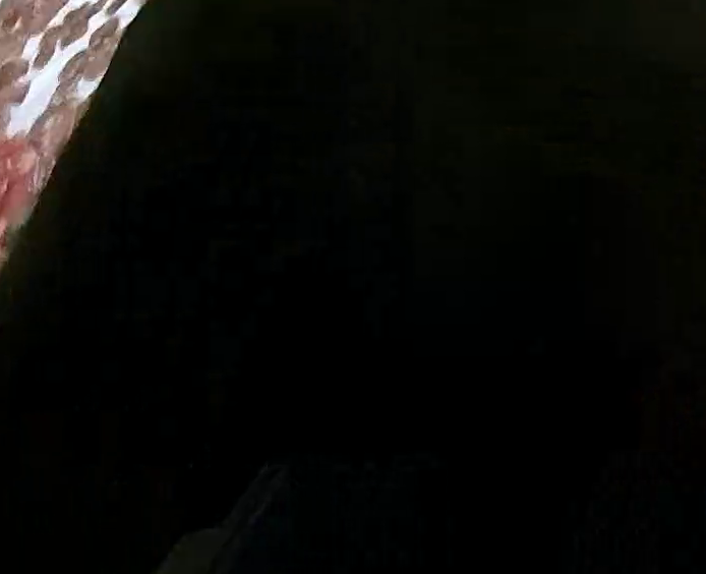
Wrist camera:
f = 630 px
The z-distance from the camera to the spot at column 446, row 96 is 158 mm.
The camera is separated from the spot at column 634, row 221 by 133 mm.
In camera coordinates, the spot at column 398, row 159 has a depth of 155 mm.
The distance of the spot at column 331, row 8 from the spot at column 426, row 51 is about 37 mm.
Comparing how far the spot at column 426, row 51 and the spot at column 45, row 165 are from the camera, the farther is the spot at column 45, row 165.
